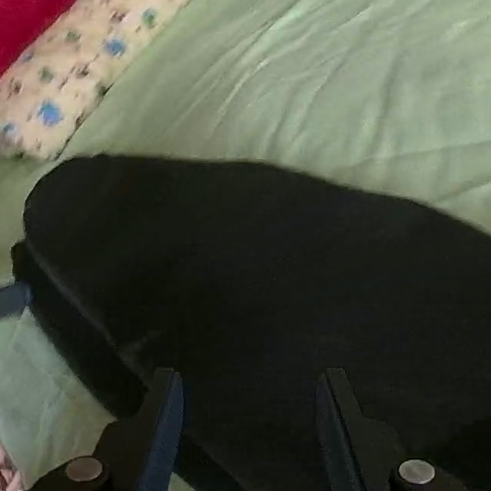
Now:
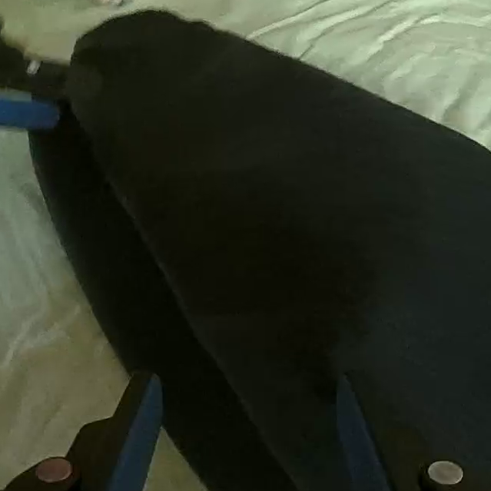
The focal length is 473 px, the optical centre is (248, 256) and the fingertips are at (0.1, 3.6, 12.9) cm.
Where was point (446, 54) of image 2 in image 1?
[272, 88]
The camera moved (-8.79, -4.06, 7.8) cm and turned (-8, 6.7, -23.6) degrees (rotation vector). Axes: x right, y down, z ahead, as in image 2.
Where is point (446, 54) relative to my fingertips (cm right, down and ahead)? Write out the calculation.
Match in image 1: (272, 88)
Lens distortion: too large to triangulate
Depth by eye ~ 26.7 cm
Right of the camera ~ 12.8 cm
Down from the camera ~ -13.2 cm
Offset = (right, down, depth) - fingertips = (12.8, -13.2, 26.7) - (0.1, 3.6, 12.9) = (12.7, -16.8, 13.8) cm
Would the fingertips close on that exact spot? no
